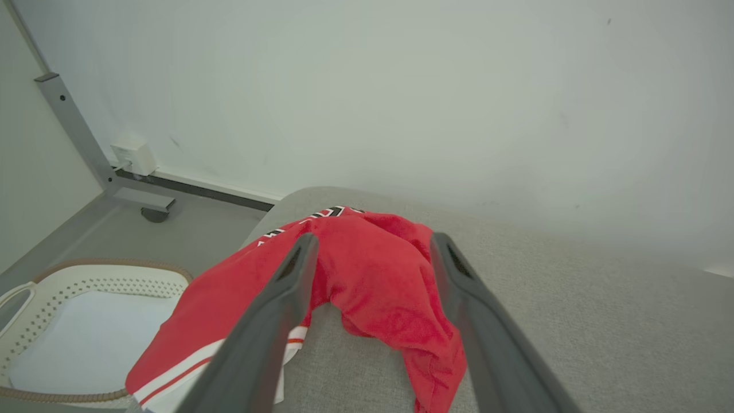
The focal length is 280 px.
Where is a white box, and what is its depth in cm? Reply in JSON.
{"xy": [133, 158], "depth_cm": 74.7}
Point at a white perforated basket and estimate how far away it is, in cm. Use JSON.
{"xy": [86, 284], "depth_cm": 51.6}
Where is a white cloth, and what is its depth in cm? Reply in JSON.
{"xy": [75, 338], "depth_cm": 47.8}
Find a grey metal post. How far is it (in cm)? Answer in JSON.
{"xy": [75, 132], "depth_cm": 60.0}
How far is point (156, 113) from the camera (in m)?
0.688
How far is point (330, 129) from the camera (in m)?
0.620
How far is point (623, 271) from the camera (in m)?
0.341
